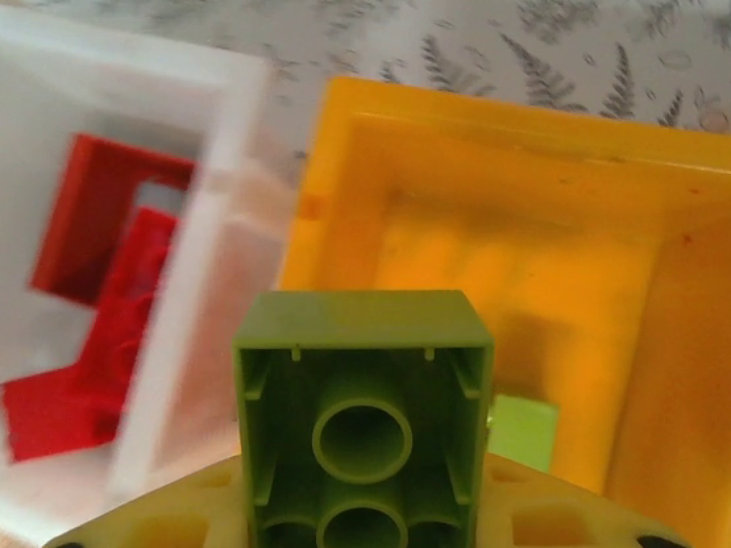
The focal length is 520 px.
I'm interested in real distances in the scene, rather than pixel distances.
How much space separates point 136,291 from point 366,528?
12.4 cm

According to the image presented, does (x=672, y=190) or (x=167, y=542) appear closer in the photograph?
(x=167, y=542)

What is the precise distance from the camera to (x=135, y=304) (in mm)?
163

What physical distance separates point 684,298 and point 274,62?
0.587 ft

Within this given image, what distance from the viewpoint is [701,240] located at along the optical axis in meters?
0.15

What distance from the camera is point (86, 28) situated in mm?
149

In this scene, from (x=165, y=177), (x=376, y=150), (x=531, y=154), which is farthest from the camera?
(x=165, y=177)

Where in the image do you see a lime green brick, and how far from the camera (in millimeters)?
(364,364), 66 millimeters

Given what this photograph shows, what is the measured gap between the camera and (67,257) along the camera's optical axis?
0.20m

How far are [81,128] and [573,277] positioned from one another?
0.20 meters

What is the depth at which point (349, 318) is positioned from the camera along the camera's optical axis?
0.06 m

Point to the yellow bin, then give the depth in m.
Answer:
(494, 232), 0.195 m

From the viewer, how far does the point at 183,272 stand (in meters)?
0.14

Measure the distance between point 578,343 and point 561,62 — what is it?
0.11m

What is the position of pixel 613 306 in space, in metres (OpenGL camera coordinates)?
(0.089, -0.012, -0.186)

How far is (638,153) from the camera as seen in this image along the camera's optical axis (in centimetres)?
12.0

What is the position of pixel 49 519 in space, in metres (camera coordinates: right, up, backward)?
(-0.110, -0.086, -0.173)

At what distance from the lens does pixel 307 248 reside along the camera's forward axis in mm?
132

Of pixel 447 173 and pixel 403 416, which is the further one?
pixel 447 173
